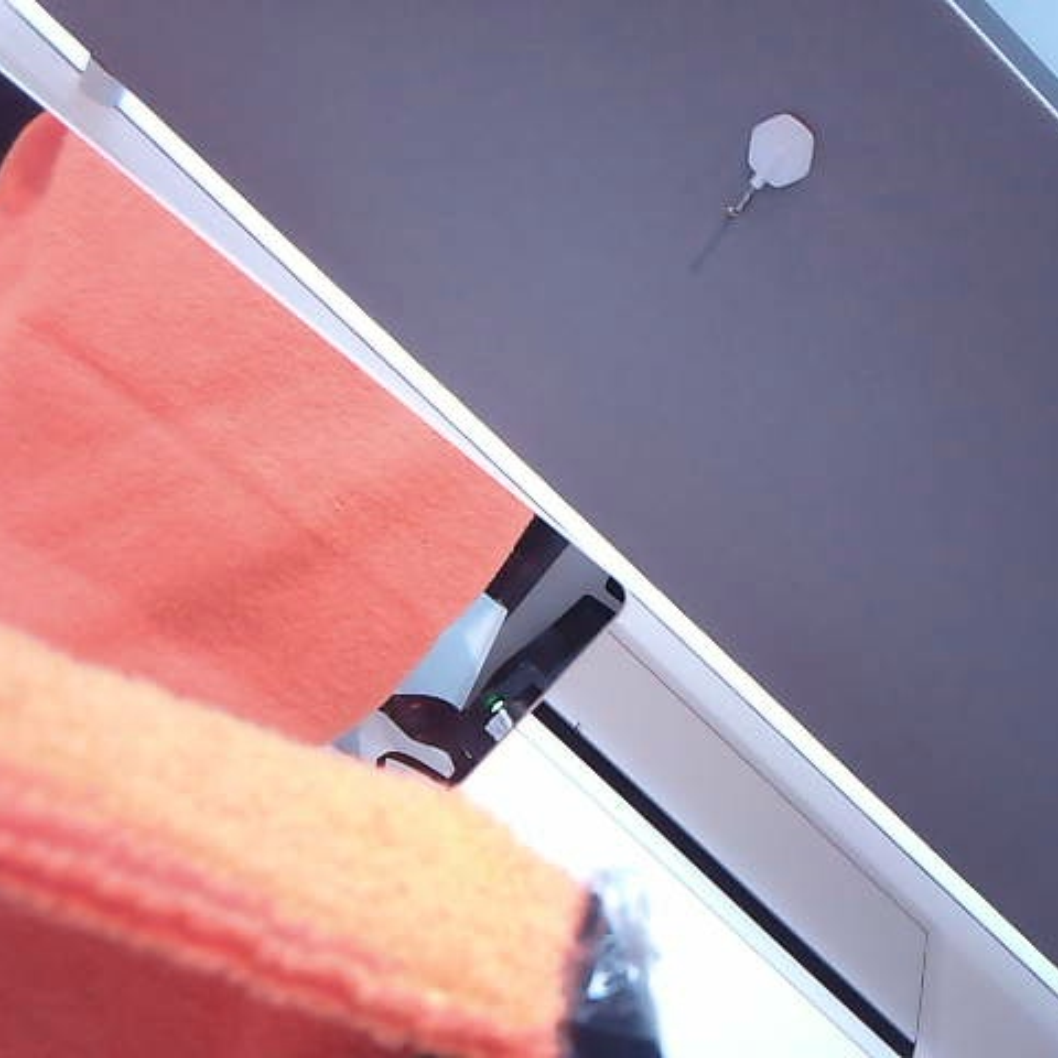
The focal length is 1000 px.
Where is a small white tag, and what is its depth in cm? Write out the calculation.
Location: (781, 150)
Endpoints: (748, 162), (800, 179)
Size in pixels = sqrt((800 - 748)^2 + (179 - 162)^2) = 55 px
True size: about 2.6 cm
Depth = focal length * true size / size in pixels = 1000 * 2.6 / 55 = 47.3 cm
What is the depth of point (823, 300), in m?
0.493
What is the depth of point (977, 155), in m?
0.444
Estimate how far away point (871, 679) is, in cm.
59.2
